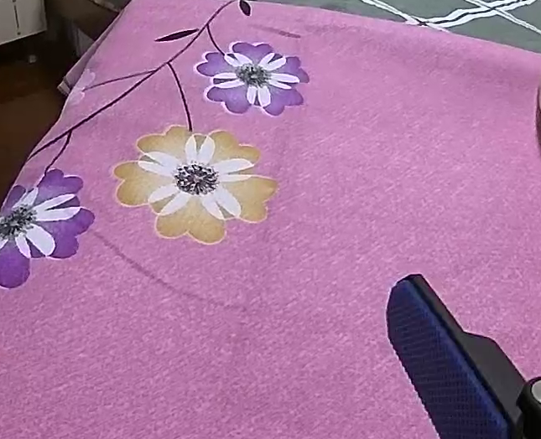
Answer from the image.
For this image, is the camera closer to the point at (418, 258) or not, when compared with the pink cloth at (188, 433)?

no

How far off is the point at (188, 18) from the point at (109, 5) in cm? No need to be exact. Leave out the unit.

111

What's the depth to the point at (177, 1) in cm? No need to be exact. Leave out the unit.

33

